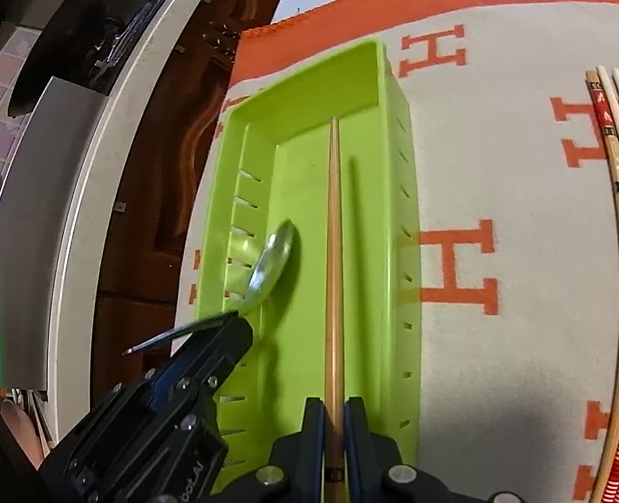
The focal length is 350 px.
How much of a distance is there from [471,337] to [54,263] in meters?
0.391

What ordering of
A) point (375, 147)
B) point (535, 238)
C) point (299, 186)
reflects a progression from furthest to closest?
point (299, 186), point (375, 147), point (535, 238)

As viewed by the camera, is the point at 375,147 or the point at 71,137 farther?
the point at 71,137

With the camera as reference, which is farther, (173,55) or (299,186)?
(173,55)

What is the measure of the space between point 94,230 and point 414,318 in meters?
0.300

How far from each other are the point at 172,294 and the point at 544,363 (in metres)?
0.367

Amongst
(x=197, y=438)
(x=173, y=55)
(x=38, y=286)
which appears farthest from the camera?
(x=173, y=55)

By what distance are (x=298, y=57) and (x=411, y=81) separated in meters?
0.126

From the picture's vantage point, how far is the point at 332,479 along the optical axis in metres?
0.096

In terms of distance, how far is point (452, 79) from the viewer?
17.6cm

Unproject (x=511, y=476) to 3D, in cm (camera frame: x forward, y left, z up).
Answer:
(10.3, -8.6, -9.2)

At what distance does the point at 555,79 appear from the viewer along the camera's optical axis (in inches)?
5.38

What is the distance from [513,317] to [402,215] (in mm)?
65

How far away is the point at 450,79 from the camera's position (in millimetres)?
177

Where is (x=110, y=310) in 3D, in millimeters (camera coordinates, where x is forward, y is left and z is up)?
(311, 208, -51)

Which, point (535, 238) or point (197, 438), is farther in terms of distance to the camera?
point (535, 238)

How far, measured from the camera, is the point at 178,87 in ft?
1.287

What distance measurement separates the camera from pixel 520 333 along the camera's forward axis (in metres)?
0.122

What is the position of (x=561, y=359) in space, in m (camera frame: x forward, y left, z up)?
(0.108, -0.104, -0.040)

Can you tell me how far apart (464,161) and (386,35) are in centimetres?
13.5

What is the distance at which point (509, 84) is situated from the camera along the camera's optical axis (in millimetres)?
153

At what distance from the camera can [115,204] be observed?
317 millimetres

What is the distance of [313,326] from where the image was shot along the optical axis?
18.6 cm
